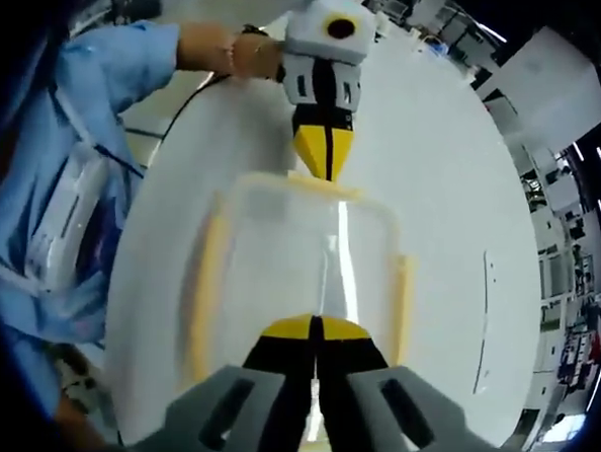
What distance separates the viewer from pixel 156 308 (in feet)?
0.528

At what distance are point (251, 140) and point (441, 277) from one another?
0.322 m

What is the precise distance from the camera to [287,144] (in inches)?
10.10

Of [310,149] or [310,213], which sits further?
[310,213]

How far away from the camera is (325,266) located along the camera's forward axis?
21.8 centimetres

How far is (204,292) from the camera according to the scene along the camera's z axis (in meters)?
0.120

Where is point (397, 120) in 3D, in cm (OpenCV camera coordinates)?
(18.4, -20.6, 34.6)

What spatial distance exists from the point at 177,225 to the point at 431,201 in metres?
0.355

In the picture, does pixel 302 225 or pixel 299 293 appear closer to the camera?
pixel 299 293

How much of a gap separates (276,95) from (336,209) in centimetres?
20.2

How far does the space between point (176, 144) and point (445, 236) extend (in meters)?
0.407

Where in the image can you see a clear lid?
(303, 246)

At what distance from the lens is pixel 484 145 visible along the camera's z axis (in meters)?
0.492

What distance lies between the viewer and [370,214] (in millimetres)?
254

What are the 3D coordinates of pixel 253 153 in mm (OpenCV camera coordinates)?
(-57, -86, 240)

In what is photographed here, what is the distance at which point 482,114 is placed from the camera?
0.663 meters

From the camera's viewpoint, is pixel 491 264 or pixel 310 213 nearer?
pixel 310 213

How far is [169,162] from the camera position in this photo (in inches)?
8.25
